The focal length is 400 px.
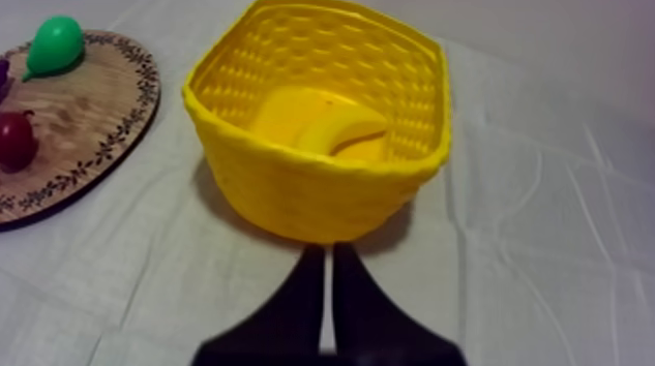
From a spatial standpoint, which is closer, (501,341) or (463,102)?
(501,341)

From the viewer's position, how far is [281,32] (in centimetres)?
37.5

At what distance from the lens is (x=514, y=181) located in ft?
1.320

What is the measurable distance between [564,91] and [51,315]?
2.417ft

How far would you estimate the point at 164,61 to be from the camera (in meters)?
0.426

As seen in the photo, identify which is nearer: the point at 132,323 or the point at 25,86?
the point at 132,323

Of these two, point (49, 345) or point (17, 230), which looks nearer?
point (49, 345)

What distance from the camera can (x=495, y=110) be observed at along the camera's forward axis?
486 millimetres

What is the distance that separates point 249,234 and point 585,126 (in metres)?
0.520

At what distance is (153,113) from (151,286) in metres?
0.185

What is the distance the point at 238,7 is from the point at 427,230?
0.420 m

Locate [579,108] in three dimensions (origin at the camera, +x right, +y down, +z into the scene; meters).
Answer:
(0.414, -0.124, 0.559)

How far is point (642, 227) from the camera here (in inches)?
15.72

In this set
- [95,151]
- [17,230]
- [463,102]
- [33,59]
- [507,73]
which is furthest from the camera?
[507,73]

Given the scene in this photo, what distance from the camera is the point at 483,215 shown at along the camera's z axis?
0.361 meters

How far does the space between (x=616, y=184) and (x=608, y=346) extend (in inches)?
10.19

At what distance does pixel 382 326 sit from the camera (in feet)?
0.255

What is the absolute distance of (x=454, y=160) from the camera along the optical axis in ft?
1.323

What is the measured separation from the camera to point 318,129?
38.5cm

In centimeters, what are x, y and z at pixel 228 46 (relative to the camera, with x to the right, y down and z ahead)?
(-7.9, -10.9, 30.0)

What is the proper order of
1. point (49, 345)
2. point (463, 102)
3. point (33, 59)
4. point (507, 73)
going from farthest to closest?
point (507, 73)
point (463, 102)
point (33, 59)
point (49, 345)

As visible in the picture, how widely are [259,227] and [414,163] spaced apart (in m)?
0.139

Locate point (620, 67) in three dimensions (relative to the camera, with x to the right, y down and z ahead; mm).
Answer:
(534, -213, 571)
